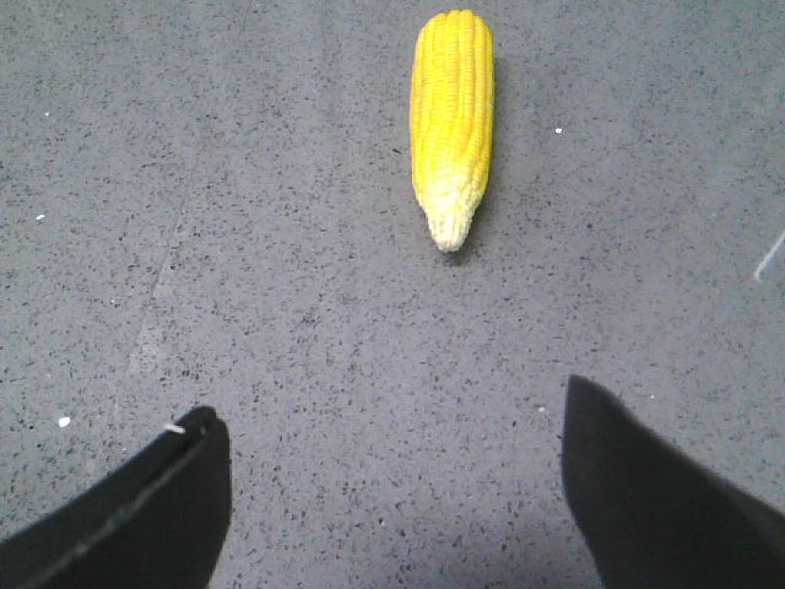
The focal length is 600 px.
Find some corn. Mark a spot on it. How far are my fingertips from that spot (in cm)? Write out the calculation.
Where the fingertips would meet: at (404, 446), depth: about 11.7 cm
Corn: at (450, 113), depth: about 33.7 cm
Forward = object depth - fingertip depth = 33.7 - 11.7 = 22.0 cm
Right of the fingertips: about 3.2 cm
Down from the fingertips: about -12.5 cm
Distance = sqrt(forward^2 + right^2 + down^2) = sqrt(22.0^2 + 3.2^2 + (-12.5)^2) = 25.5 cm
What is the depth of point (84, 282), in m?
0.323
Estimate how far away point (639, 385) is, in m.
0.290
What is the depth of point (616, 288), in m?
0.322
